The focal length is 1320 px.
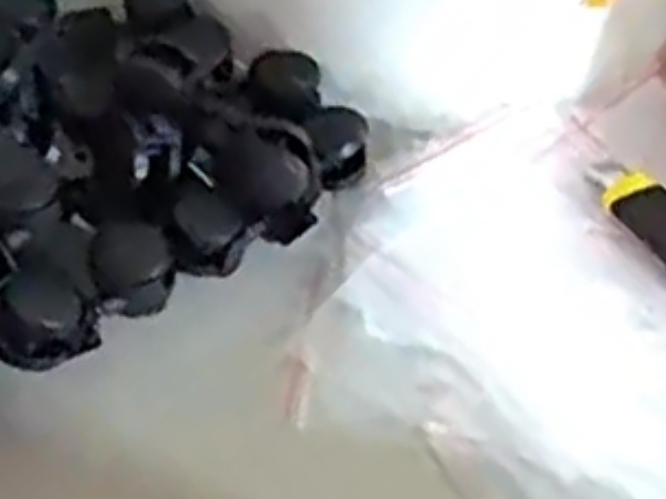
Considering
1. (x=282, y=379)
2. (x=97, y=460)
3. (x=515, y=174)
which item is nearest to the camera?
(x=97, y=460)

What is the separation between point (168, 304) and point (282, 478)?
12.1cm

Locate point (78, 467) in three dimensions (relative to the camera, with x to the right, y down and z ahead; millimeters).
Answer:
(-116, 99, 610)

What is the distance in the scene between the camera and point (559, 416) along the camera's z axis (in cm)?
65.3

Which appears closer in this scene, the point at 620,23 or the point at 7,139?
the point at 7,139

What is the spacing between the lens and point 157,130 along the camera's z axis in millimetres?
711

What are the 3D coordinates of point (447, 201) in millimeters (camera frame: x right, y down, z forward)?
(65, -28, 755)

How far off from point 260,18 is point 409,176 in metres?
0.153

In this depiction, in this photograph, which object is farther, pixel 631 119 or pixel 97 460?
pixel 631 119

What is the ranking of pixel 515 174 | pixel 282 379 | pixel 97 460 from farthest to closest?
pixel 515 174, pixel 282 379, pixel 97 460

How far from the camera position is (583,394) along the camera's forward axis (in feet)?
2.182

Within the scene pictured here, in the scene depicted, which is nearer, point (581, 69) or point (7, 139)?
point (7, 139)

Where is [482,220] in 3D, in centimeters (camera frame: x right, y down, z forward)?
(8.4, -1.6, 74.6)

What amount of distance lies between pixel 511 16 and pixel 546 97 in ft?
0.182

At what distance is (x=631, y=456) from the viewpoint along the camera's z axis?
63.4 centimetres

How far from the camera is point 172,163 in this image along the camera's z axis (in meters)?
0.715

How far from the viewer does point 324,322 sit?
2.297 feet

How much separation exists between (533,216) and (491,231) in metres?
0.028

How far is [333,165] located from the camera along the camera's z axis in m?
0.770

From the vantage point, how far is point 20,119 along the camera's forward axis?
0.688 m

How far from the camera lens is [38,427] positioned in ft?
2.089

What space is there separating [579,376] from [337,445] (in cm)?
12.8

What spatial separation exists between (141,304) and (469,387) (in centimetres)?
17.7
